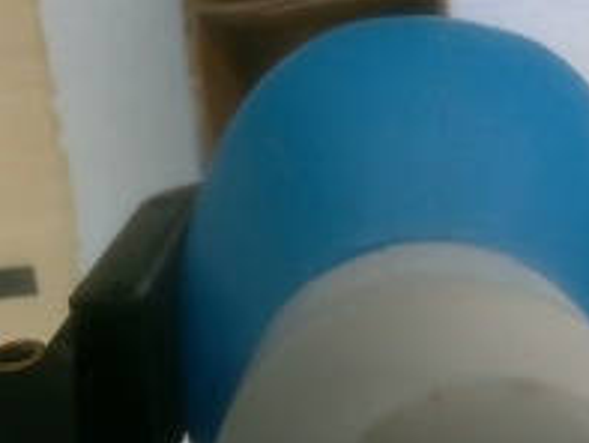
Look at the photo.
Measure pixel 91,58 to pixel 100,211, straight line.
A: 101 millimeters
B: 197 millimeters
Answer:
A
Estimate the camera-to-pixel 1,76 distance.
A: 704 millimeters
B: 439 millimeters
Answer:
B
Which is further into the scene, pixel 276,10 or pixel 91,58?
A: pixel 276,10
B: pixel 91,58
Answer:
B
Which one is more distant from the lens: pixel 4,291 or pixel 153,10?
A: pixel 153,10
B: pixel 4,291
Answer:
B
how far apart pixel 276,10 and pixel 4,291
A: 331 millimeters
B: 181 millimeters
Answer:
A
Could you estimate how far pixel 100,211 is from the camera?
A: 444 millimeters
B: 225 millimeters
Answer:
A
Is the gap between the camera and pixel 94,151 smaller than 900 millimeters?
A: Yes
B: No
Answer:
A
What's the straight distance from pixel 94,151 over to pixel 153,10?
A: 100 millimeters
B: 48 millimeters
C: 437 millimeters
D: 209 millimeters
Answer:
A
